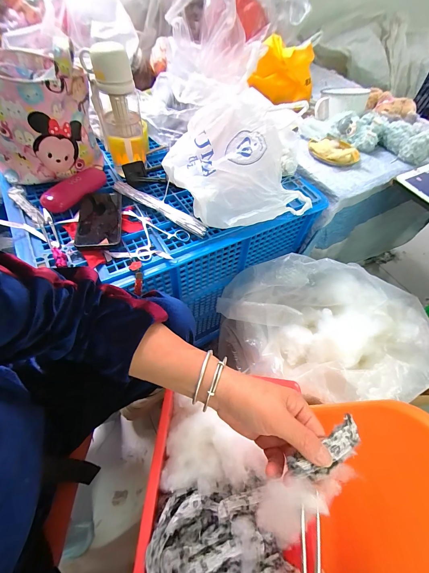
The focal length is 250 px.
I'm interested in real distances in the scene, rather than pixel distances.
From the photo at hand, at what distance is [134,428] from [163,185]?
2.239 feet

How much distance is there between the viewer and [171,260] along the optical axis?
18.24 inches

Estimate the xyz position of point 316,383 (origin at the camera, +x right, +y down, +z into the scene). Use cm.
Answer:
(21.5, 20.4, 52.5)

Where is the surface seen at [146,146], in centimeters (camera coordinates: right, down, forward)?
(-18.2, -37.3, 66.4)

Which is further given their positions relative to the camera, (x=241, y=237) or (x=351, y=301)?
(x=351, y=301)

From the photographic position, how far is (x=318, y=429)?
0.256m

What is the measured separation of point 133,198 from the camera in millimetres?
543

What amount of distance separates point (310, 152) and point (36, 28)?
70.1cm

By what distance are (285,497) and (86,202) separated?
0.660m

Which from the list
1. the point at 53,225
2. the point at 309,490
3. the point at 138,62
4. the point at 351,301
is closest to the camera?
the point at 309,490

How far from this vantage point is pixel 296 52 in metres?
0.708

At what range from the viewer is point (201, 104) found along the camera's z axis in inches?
20.96

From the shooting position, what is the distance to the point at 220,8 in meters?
0.479

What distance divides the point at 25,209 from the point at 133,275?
273 millimetres

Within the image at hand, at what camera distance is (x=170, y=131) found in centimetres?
61.3

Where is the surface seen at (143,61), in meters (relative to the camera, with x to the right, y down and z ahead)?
(-0.200, -0.627, 0.695)

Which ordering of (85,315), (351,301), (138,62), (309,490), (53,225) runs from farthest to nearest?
(138,62) > (351,301) > (53,225) > (85,315) > (309,490)

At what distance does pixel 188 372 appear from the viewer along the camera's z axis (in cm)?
28.9

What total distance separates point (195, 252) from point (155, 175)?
0.253 meters

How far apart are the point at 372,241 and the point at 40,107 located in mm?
1071

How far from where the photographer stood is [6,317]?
0.813 ft

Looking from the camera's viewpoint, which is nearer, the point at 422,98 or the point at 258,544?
the point at 258,544

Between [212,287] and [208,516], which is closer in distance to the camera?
[208,516]
